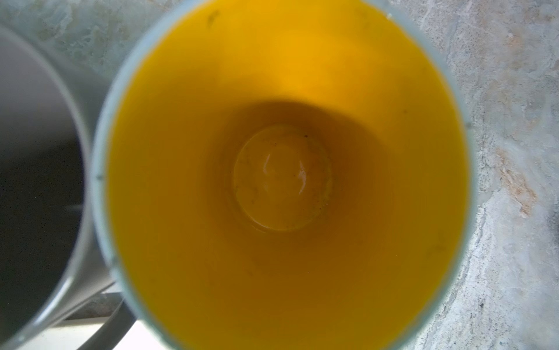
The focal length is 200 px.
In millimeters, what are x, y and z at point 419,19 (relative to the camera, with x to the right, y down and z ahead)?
(109, -118, 163)

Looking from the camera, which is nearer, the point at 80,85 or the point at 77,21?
the point at 80,85

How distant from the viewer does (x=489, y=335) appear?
0.528 feet

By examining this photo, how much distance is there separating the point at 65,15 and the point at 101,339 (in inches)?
8.56

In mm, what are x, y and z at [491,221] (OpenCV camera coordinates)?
(168, 39, 162)

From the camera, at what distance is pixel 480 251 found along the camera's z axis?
16.2 centimetres

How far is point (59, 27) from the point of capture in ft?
0.509

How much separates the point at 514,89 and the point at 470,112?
0.043m

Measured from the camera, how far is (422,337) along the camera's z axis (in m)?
0.160

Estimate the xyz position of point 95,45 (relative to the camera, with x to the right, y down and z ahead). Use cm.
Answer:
(-15.2, -9.3, 15.6)

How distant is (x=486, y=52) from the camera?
0.164 m

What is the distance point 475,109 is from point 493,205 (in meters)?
0.076

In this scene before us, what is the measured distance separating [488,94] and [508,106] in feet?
0.064

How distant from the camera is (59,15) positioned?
15.5 cm

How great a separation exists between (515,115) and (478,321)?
163 mm

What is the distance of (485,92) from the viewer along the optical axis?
163mm

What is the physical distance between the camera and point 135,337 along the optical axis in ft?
0.492

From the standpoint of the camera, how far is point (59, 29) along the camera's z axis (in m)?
0.155

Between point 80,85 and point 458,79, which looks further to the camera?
point 458,79

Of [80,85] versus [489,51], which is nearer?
[80,85]

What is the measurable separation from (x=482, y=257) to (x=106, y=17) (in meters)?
0.354
